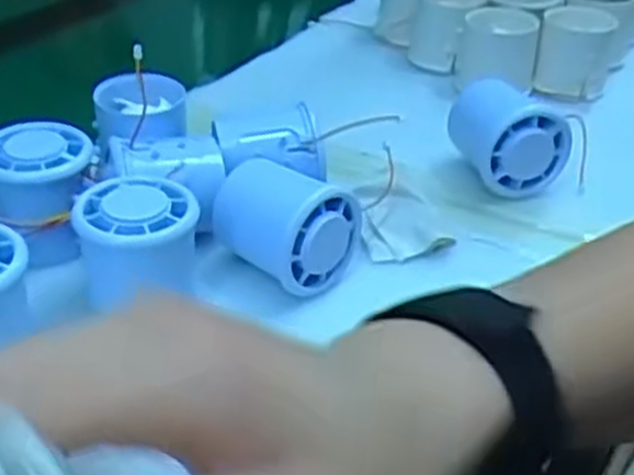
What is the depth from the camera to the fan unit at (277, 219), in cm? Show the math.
Edges: (214, 199), (353, 254)
Real size across the line of sight ≈ 7.6 cm
Size in pixels = sqrt((353 - 214)^2 + (254 - 199)^2) = 149 px
Focal length ≈ 880 px
Distance = focal length * real size / size in pixels = 880 * 7.6 / 149 = 44.9 cm
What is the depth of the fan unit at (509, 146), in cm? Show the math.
Edges: (450, 110), (562, 170)
Real size across the line of sight ≈ 7.7 cm
Size in pixels = sqrt((562 - 450)^2 + (170 - 110)^2) = 127 px
Distance = focal length * real size / size in pixels = 880 * 7.7 / 127 = 53.4 cm
